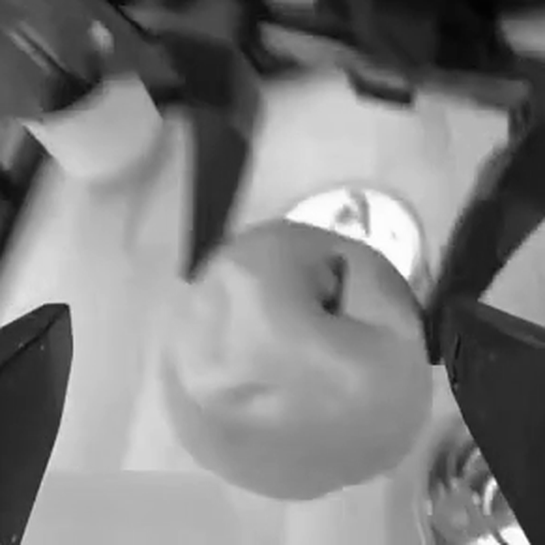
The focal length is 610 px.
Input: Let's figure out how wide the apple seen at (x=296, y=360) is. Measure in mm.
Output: 69 mm
